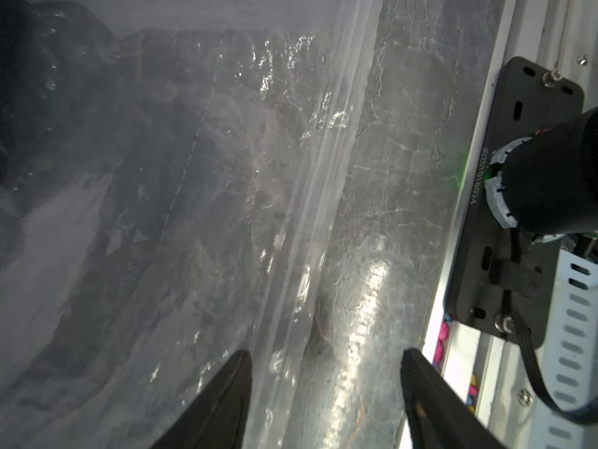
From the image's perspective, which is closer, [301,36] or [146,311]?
[146,311]

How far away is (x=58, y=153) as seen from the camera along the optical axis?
16.1cm

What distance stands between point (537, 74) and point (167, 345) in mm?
313

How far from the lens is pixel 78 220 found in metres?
0.157

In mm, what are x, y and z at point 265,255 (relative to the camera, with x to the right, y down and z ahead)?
(-20, 18, 160)

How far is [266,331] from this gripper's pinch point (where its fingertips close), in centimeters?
6.6

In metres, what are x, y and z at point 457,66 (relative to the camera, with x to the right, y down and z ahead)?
(0.125, -0.116, 0.185)

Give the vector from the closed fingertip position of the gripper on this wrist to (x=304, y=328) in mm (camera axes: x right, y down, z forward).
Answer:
(-4, 11, 60)

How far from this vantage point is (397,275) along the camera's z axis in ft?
0.534

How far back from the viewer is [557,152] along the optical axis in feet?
0.411

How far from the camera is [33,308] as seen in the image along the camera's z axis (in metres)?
0.150

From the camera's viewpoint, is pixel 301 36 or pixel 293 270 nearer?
pixel 293 270

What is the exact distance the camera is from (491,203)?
6.33 inches

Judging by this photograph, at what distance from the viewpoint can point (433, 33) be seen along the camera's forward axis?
187mm

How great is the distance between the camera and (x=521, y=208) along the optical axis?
0.479 feet

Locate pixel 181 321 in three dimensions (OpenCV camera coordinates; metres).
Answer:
(-0.067, 0.053, 0.153)

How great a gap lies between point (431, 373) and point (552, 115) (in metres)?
0.219

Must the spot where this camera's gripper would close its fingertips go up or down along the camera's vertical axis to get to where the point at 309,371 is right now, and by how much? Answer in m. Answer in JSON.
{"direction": "down", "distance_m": 0.034}

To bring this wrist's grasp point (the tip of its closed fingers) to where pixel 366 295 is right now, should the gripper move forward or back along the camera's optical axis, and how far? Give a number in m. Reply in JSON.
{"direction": "forward", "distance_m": 0.065}

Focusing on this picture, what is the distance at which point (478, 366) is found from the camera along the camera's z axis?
0.160m

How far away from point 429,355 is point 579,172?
127 mm

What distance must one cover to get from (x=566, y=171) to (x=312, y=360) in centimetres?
17.2

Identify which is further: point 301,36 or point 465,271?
point 301,36

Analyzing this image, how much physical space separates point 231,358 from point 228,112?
0.141 meters

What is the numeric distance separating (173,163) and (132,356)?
106 mm
